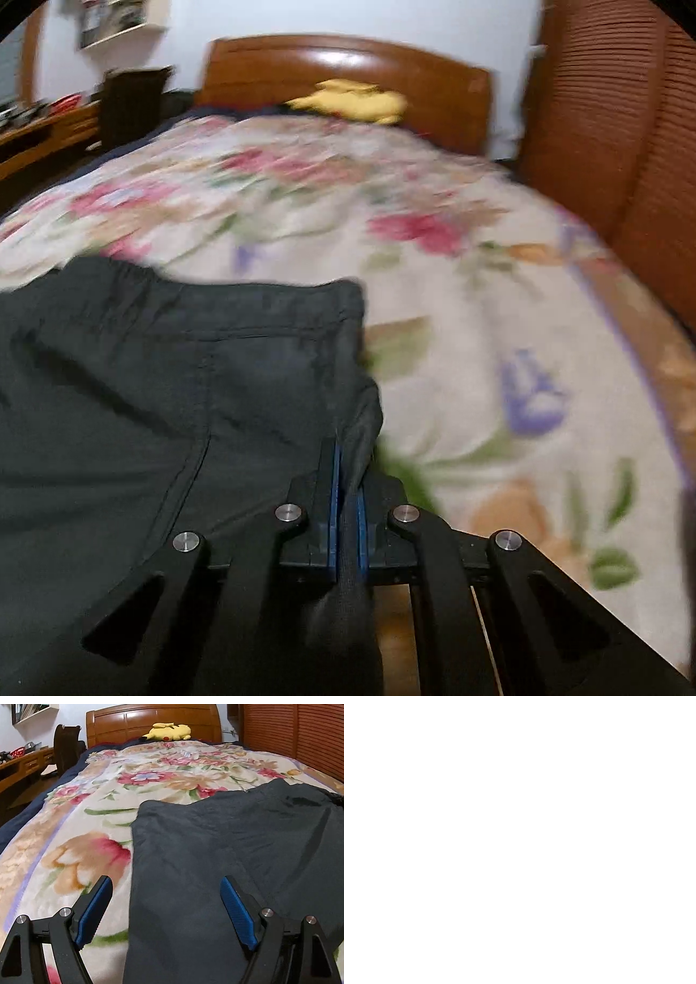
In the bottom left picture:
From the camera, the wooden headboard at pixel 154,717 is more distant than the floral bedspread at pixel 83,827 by 106.1 cm.
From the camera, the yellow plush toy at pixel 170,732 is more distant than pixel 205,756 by 44.8 cm.
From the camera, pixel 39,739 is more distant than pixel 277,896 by 101.4 cm.
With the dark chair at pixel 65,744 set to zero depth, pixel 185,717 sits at 57.3 cm.
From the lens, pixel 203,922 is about 17.3 cm away.
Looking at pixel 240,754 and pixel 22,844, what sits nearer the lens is pixel 22,844.
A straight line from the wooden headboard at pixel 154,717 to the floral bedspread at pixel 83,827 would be 164.0 cm long.
